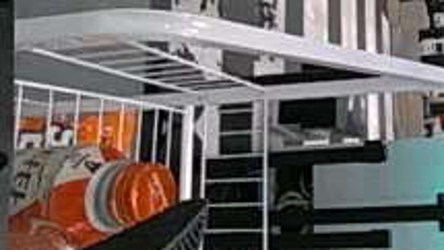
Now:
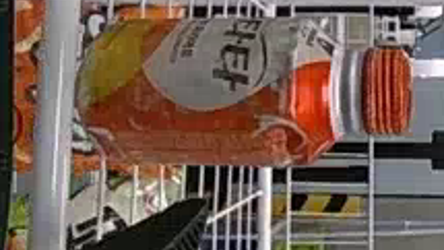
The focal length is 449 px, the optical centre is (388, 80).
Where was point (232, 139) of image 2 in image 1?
[20, 235]
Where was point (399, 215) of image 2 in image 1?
out of view
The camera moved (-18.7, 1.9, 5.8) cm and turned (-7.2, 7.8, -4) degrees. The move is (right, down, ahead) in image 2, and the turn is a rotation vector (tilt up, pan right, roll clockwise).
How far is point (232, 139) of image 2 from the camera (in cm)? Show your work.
In image 1: (20, 235)
Lens distortion: too large to triangulate
Depth by eye ≈ 17.1 cm
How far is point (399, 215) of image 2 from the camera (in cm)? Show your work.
In image 1: out of view, so can't triangulate
Depth by eye ≈ 202.3 cm
